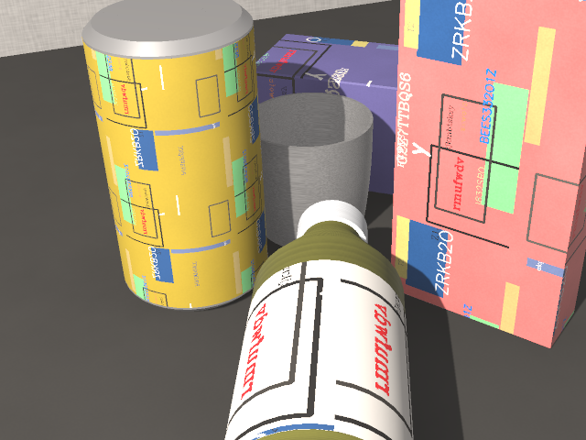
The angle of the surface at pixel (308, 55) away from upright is 90 degrees.
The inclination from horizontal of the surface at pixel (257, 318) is 51 degrees.
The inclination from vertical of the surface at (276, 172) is 1 degree.
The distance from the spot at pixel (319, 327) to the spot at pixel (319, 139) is 0.182 m.
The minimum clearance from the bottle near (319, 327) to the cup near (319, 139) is 0.022 m.
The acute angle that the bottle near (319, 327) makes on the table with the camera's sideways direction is 86 degrees.
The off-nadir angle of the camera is 58 degrees.
